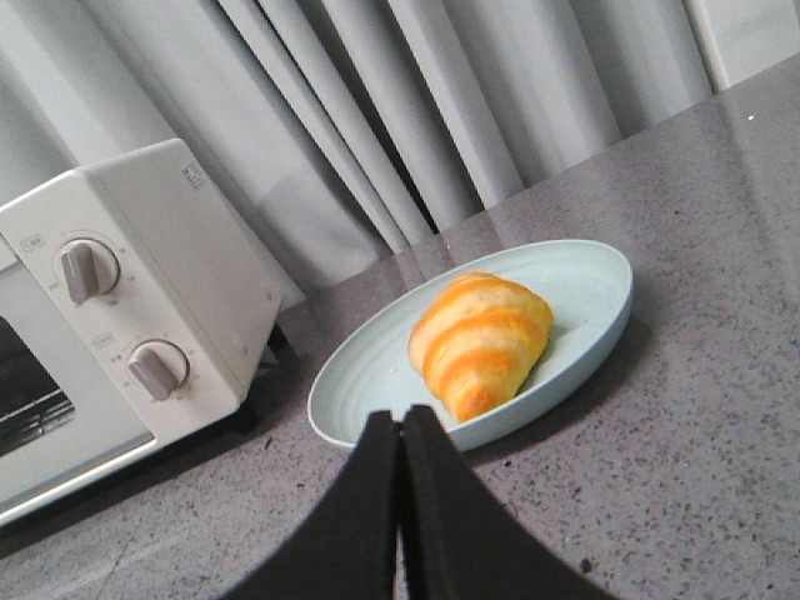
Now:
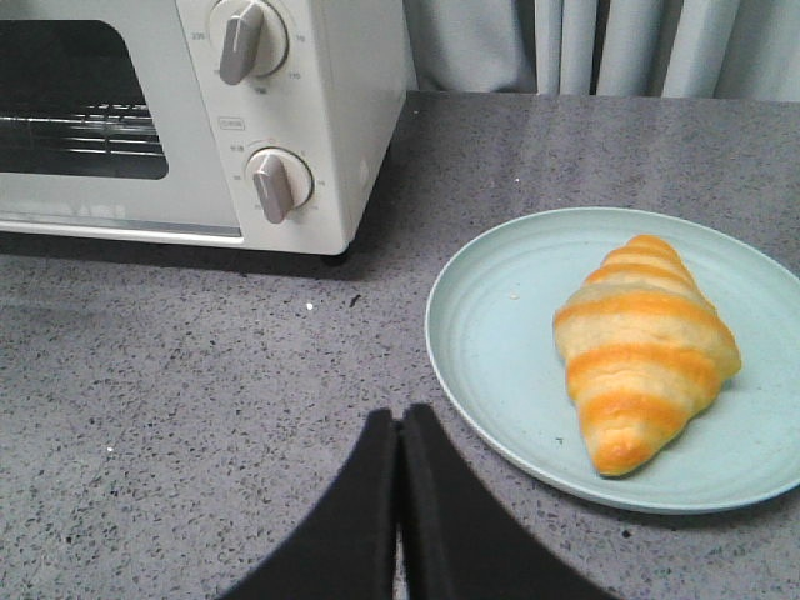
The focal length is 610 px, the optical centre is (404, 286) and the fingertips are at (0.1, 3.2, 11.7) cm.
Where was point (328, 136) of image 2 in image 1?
[177, 312]
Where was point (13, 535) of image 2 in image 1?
out of view
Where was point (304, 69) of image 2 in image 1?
[135, 271]
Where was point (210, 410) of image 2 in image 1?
[152, 579]
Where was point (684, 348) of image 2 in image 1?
[487, 308]
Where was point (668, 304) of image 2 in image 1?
[462, 289]
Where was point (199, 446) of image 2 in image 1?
out of view
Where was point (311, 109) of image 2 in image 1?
[155, 297]
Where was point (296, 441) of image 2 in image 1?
[228, 559]
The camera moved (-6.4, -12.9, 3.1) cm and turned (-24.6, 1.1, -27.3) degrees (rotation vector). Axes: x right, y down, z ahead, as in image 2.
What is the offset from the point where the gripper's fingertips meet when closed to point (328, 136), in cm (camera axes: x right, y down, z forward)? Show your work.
In image 1: (177, 312)
Lens distortion: small
With the camera's turn undone = (177, 312) rotated by (24.6, -1.1, 27.3) degrees = (218, -83)
Parallax in y = -83 - 136 = -219 px
Pixels from centre = -83 - 286 = -369 px
Depth = (focal length × move down - pixels from centre × move ahead) / parallax = (610 × (-12.9) - (-369) × 3.1) / (-219) = (-7869 - (-1143.9)) / (-219) = -6725.1 / (-219) = 30.7 cm
Right of the camera = (x - centre x) × depth / focal length = (328 - 404) × 30.7 / 610 = -3.8 cm
Down from the camera = (y - centre y) × depth / focal length = (136 - 286) × 30.7 / 610 = -7.5 cm
Offset = (right, down, depth) - fingertips = (-3.8, -7.5, 30.7) - (0.1, 3.2, 11.7) = (-3.9, -10.7, 19.0) cm
Is that point where the fingertips would close? no
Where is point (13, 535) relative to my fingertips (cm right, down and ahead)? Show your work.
In image 1: out of view, so can't triangulate
Depth ≈ 26.4 cm
Right of the camera = (x - centre x) × depth / focal length = (13 - 404) × 26.4 / 610 = -16.9 cm
Down from the camera = (y - centre y) × depth / focal length = (535 - 286) × 26.4 / 610 = 10.8 cm
Offset = (right, down, depth) - fingertips = (-16.9, 10.8, 26.4) - (0.1, 3.2, 11.7) = (-17.0, 7.6, 14.7) cm
Is that point where the fingertips would close? no
